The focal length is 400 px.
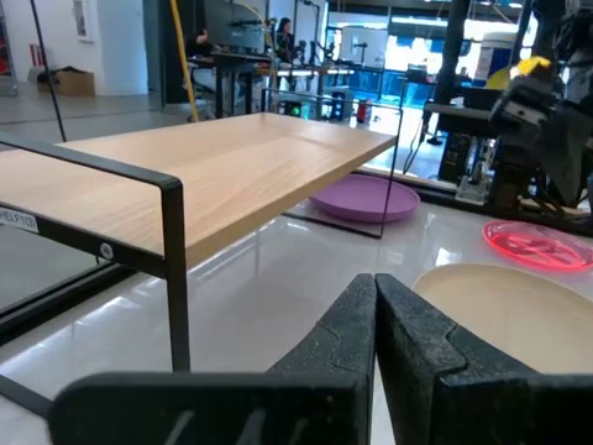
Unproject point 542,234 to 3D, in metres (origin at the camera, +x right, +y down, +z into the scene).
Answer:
(0.400, 0.019, 0.610)

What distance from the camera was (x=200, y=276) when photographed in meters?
0.448

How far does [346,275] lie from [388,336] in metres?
0.389

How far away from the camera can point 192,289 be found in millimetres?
421

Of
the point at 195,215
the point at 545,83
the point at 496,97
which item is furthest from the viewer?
the point at 496,97

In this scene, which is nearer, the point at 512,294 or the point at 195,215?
the point at 195,215

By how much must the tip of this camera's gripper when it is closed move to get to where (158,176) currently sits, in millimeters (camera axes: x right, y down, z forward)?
(-76, -39, 60)

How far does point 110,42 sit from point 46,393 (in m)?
5.690

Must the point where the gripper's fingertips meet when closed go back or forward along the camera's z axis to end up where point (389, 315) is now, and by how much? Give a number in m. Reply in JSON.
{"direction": "back", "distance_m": 0.027}

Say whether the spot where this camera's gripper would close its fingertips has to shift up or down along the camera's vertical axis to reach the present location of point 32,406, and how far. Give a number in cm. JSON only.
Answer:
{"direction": "down", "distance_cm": 10.2}

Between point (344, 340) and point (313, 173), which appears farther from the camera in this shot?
point (313, 173)

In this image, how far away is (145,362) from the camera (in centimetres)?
32.3

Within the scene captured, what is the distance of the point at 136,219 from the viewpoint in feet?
0.707

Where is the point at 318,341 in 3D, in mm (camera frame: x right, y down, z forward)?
(4, 20, 67)

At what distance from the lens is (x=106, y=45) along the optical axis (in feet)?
16.613

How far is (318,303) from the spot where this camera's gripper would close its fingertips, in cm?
30.9

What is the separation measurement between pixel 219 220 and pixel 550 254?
0.525m

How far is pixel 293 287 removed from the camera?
1.430 ft

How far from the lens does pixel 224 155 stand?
0.349m

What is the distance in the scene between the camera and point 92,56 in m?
5.121

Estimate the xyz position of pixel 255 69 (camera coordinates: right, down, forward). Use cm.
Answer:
(-43.6, -164.8, 440.1)

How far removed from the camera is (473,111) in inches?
39.39

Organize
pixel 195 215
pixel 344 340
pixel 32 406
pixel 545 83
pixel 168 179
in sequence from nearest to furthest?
pixel 344 340
pixel 168 179
pixel 195 215
pixel 32 406
pixel 545 83

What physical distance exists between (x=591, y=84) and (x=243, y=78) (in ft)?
14.902

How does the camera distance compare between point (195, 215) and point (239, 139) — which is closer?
point (195, 215)

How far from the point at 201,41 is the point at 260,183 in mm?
4578

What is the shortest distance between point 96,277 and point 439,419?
424mm
